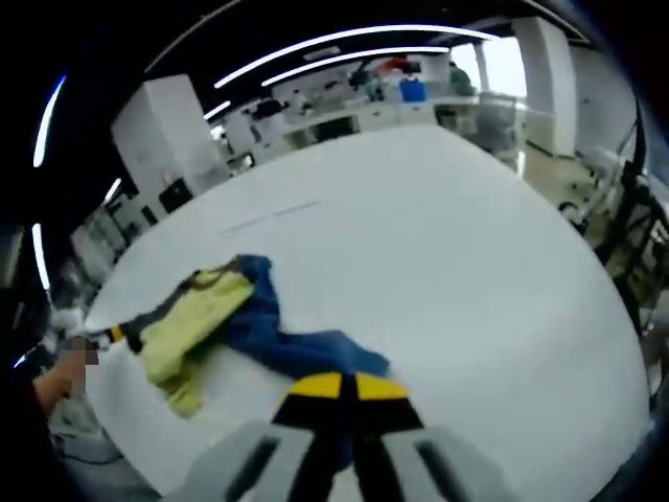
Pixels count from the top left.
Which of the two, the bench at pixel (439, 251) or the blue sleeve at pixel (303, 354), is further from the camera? the bench
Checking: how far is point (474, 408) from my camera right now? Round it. 13 centimeters
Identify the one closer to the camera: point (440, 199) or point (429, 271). point (429, 271)
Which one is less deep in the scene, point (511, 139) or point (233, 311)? point (233, 311)
